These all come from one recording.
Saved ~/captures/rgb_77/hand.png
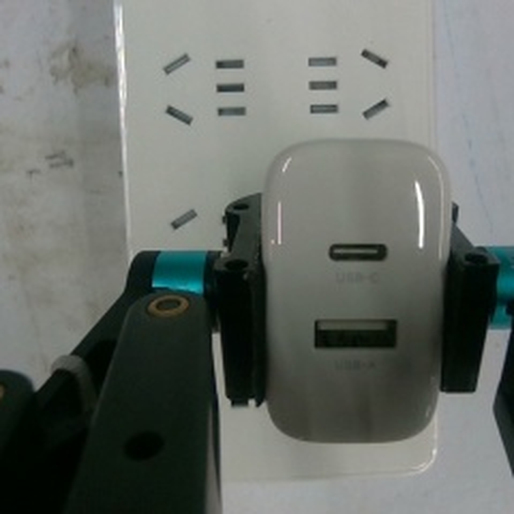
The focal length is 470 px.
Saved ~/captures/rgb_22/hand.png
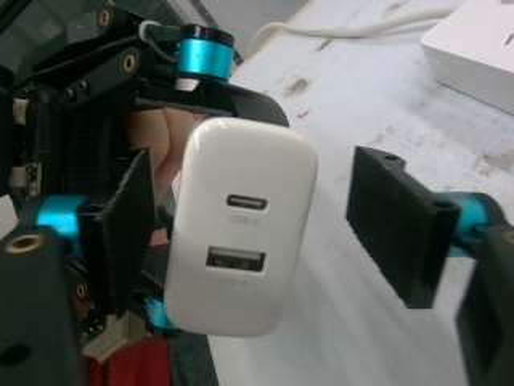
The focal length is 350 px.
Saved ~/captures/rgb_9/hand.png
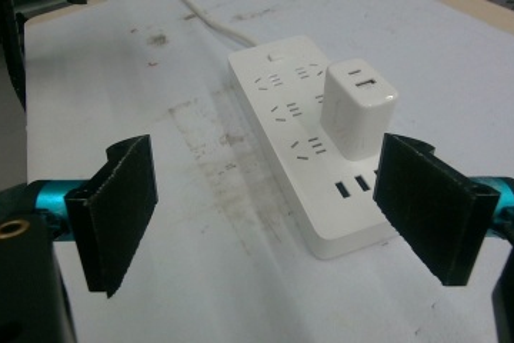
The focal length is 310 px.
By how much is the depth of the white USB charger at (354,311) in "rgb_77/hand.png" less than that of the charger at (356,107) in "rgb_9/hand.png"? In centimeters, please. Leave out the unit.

9.2

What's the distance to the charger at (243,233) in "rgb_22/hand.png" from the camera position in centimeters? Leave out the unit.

7.2

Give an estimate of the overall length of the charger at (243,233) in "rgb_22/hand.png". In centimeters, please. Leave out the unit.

4.6

